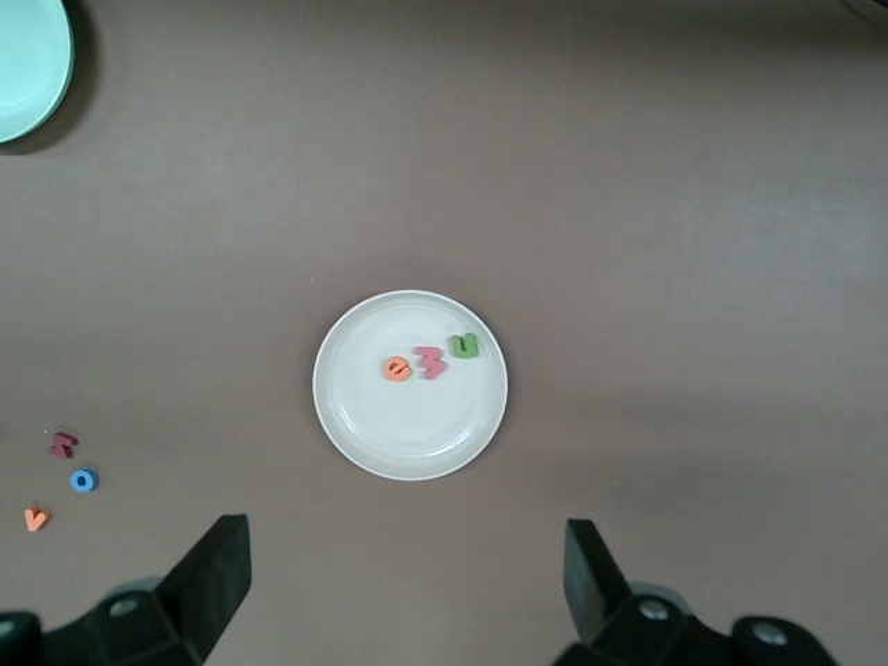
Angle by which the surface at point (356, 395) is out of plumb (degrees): 87
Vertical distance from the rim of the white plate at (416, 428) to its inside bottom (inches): 0.6
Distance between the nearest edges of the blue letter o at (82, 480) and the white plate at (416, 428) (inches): 10.3
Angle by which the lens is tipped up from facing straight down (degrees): 7
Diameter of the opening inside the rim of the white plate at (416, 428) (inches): 7.4
